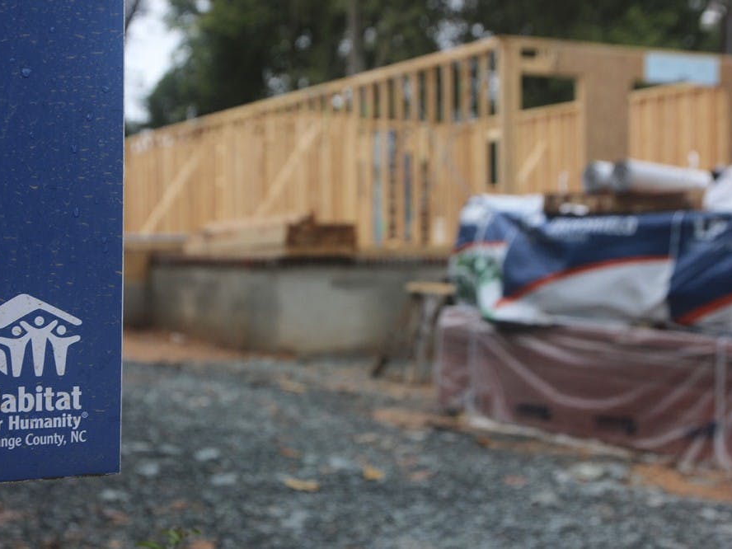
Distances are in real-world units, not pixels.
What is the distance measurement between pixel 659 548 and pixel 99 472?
10.3ft

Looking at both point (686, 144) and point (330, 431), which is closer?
point (330, 431)

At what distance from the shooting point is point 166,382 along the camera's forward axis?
27.6ft

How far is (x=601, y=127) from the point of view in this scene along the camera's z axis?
8.67 metres

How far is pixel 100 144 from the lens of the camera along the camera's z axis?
141 centimetres

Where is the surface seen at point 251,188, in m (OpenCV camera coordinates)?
(-1.62, -1.22, 13.39)

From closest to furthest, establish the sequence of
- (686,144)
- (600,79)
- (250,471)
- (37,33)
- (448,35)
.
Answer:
1. (37,33)
2. (250,471)
3. (600,79)
4. (686,144)
5. (448,35)

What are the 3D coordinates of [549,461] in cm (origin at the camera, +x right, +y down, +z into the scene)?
(109, 111, 564)

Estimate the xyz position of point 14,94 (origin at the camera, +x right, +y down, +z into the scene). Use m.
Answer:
(-0.51, -0.26, 1.37)

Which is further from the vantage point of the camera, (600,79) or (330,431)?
(600,79)

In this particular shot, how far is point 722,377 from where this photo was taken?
5.36 metres

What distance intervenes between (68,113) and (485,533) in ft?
10.7

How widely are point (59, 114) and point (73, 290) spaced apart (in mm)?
262

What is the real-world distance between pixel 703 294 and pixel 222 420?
3303 mm

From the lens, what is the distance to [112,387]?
1416 millimetres

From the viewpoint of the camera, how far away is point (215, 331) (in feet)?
40.0

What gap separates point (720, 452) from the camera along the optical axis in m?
5.40

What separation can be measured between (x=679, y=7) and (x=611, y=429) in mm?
27800

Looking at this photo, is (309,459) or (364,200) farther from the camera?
(364,200)

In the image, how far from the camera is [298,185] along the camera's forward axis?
39.7ft

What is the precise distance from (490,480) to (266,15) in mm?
25726

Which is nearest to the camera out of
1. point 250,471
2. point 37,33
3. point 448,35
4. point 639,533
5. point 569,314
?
point 37,33

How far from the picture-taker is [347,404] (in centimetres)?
766
